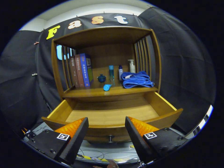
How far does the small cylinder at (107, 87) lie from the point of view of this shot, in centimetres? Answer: 41.6cm
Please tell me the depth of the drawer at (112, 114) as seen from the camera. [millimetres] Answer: 372mm
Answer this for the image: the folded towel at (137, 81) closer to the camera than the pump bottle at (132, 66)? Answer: yes
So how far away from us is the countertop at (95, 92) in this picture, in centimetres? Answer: 40.8cm
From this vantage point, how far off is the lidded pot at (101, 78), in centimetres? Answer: 56.8cm
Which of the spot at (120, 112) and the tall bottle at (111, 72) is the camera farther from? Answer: the tall bottle at (111, 72)
